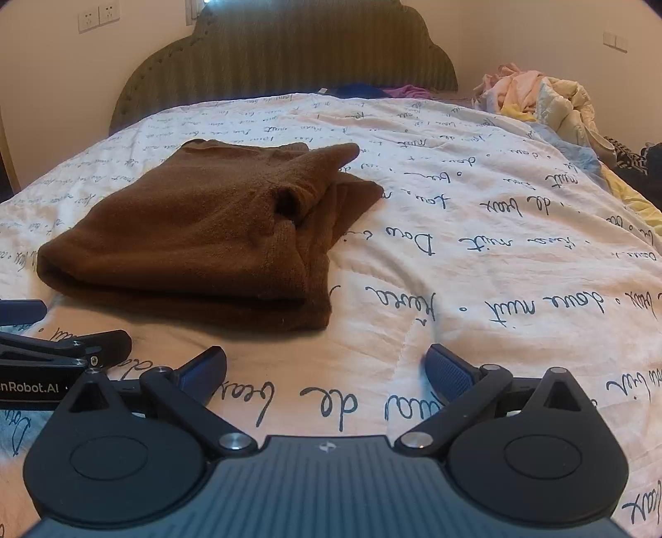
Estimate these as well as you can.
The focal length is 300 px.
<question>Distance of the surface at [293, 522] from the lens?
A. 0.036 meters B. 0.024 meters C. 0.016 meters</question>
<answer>A.</answer>
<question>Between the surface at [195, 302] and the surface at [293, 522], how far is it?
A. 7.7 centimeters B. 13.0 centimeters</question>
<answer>B.</answer>
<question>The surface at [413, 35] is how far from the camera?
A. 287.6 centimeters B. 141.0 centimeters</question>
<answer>B.</answer>
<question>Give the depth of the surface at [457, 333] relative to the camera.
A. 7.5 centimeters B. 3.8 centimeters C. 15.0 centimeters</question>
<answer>C.</answer>
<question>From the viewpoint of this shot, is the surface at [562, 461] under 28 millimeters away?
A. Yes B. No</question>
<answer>B.</answer>
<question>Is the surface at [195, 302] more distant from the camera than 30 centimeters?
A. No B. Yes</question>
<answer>A.</answer>
